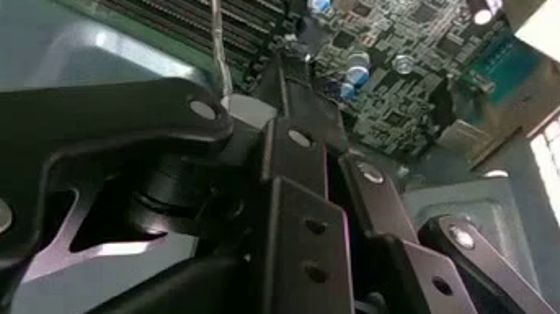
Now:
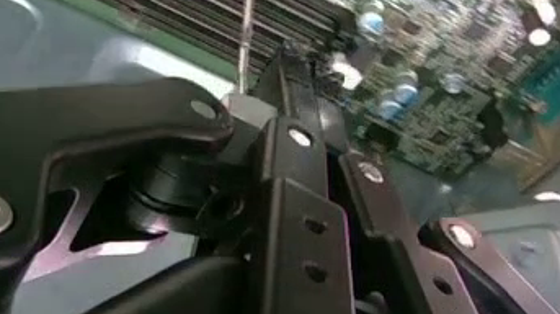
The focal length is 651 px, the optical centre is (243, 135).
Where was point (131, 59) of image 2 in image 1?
[91, 43]
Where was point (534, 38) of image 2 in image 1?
[479, 19]
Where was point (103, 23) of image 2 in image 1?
[62, 6]
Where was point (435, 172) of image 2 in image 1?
[392, 154]
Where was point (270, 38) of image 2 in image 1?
[227, 22]
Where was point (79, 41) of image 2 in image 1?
[38, 24]
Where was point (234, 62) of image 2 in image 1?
[191, 45]
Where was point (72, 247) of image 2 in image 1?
on the gripper
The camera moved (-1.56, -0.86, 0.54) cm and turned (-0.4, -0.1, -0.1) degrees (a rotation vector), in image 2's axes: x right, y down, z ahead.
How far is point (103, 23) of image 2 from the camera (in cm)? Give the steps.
In image 1: (62, 6)
Lens distortion: small
Corrected for the turn = (62, 6) rotated by (0.4, 0.1, 0.1) degrees = (63, 1)
Parallax in x = 63 - 103 = -40 px
Pixels from centre = 63 - 243 = -180 px
Depth = (focal length * move right - pixels from centre * move ahead) / parallax = (651 * (-1.56) - (-180) * 0.54) / (-40) = (-1015.56 - (-97.2)) / (-40) = -918.36 / (-40) = 23.0 cm
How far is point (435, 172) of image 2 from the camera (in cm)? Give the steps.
In image 1: (392, 154)
Lens distortion: small
Corrected for the turn = (392, 154) rotated by (0.4, 0.1, 0.1) degrees = (393, 150)
Parallax in x = 393 - 435 = -42 px
Pixels from centre = 393 - 243 = 150 px
Depth = (focal length * move right - pixels from centre * move ahead) / parallax = (651 * (-1.56) - 150 * 0.54) / (-42) = (-1015.56 - 81) / (-42) = -1096.56 / (-42) = 26.1 cm
